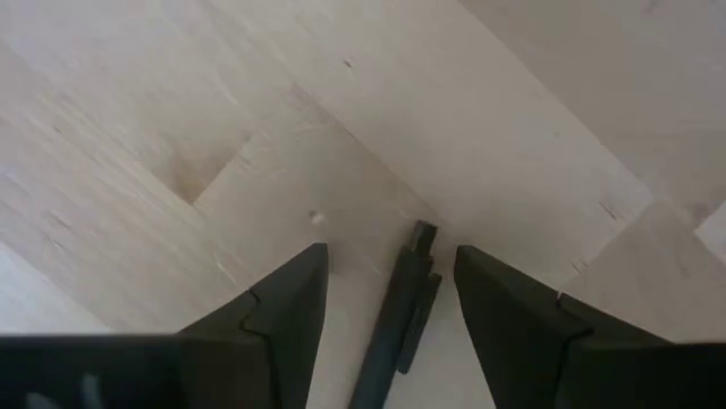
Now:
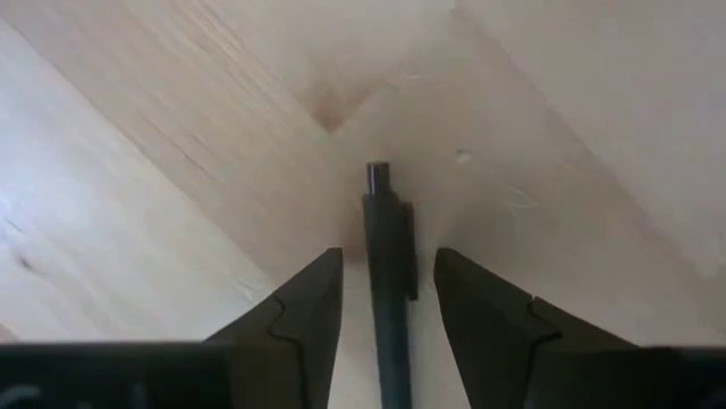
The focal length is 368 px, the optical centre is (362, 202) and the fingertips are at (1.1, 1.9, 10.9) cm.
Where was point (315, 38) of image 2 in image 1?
[167, 117]
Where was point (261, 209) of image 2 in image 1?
[123, 279]
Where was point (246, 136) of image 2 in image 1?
[105, 211]
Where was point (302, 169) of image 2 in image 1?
[162, 239]
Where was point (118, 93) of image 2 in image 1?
out of view
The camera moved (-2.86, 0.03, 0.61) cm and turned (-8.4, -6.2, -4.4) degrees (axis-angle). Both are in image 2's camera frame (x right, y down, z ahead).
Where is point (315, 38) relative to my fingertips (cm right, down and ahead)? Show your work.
Same point in image 1: (167, 117)
Lens distortion: small
Without the rotation = (167, 117) rotated by (8.4, 6.2, 4.4) degrees = (217, 50)
Parallax in x = 217 - 315 = -98 px
Pixels from centre = 217 - 362 = -145 px
Depth = (focal length * move right - pixels from centre * move ahead) / parallax = (368 * (-2.86) - (-145) * 0.61) / (-98) = (-1052.48 - (-88.45)) / (-98) = -964.03 / (-98) = 9.8 cm
Right of the camera = (x - centre x) * depth / focal length = (315 - 362) * 9.8 / 368 = -1.3 cm
Down from the camera = (y - centre y) * depth / focal length = (38 - 202) * 9.8 / 368 = -4.4 cm
From the fingertips = (right, down, depth) - fingertips = (-1.3, -4.4, 9.8) - (1.1, 1.9, 10.9) = (-2.4, -6.3, -1.1) cm
Between the fingers? no
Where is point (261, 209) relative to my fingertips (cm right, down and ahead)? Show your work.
Same point in image 1: (123, 279)
Lens distortion: small
Without the rotation = (123, 279) rotated by (8.4, 6.2, 4.4) degrees = (176, 205)
Parallax in x = 176 - 261 = -85 px
Pixels from centre = 176 - 362 = -186 px
Depth = (focal length * move right - pixels from centre * move ahead) / parallax = (368 * (-2.86) - (-186) * 0.61) / (-85) = (-1052.48 - (-113.46)) / (-85) = -939.02 / (-85) = 11.0 cm
Right of the camera = (x - centre x) * depth / focal length = (261 - 362) * 11.0 / 368 = -3.0 cm
Down from the camera = (y - centre y) * depth / focal length = (209 - 202) * 11.0 / 368 = 0.2 cm
From the fingertips = (right, down, depth) - fingertips = (-3.0, 0.2, 11.0) - (1.1, 1.9, 10.9) = (-4.1, -1.7, 0.1) cm
Between the fingers? maybe
